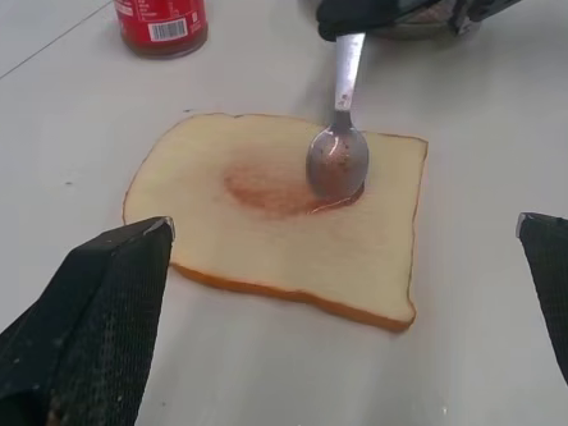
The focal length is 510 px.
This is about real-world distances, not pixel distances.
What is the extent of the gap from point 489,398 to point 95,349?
155 mm

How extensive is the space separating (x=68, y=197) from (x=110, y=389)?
0.194 m

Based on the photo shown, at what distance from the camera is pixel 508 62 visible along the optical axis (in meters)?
0.320

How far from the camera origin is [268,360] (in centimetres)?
19.1

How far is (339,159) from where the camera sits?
22.6 cm

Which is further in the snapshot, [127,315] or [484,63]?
[484,63]

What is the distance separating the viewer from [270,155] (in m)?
0.248

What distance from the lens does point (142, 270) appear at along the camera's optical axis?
0.087 m

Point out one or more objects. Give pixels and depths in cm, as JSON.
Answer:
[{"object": "spoon", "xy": [338, 133], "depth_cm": 23.0}]

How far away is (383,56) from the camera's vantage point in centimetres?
32.4

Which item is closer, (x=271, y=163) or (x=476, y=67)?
(x=271, y=163)

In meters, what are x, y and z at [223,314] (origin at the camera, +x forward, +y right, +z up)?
(0.203, -0.024, -0.040)

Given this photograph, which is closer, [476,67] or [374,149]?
[374,149]

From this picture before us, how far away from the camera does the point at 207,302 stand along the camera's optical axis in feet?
0.677

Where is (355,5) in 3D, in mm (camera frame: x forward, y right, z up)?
(232, 33, 97)

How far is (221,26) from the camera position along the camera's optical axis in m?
0.351

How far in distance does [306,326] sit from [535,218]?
0.118 meters

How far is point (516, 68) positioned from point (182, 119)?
0.212 metres
